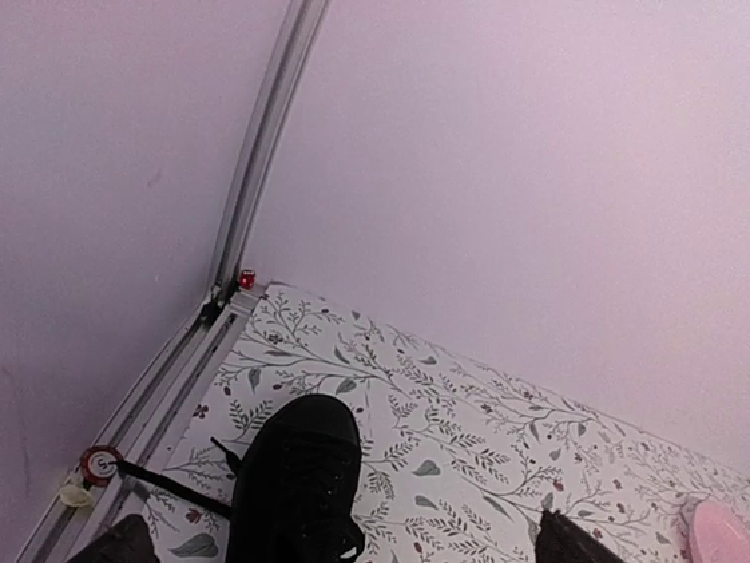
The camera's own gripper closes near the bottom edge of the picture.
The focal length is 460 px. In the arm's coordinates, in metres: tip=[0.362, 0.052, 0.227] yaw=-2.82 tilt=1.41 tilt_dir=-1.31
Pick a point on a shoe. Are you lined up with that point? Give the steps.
Shoe: at (292, 534)
Where the gripper would land, going straight down: below the picture
Offset right in the picture ≈ 0.024 m
Offset up in the picture ≈ 0.079 m
Picture right, in the arm's axes = (cos(yaw), sin(yaw)) = (cos(-2.82), sin(-2.82)) = (-0.949, -0.316)
Picture up, in the arm's axes = (-sin(yaw), cos(yaw)) = (0.316, -0.949)
Move = offset right * picture right + offset up * picture up = 0.024 * (-0.949, -0.316) + 0.079 * (0.316, -0.949) = (0.002, -0.083) m
Target = tip + move = (0.362, 0.052) + (0.002, -0.083) = (0.364, -0.031) m
Distance to move = sqrt(0.002^2 + (-0.083)^2) = 0.083 m
Lined up (within 0.02 m)? 0.083 >= 0.02, so no
